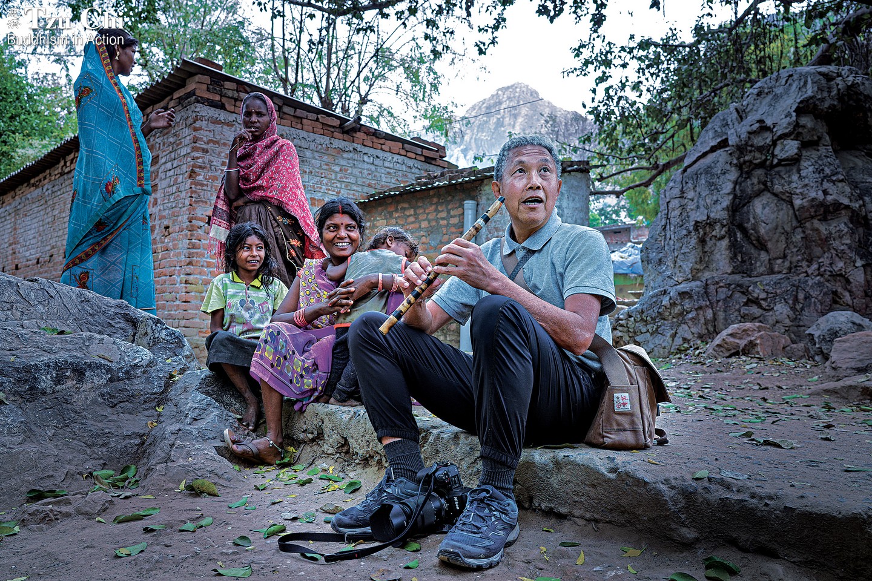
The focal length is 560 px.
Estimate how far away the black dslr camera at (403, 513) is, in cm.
172.0
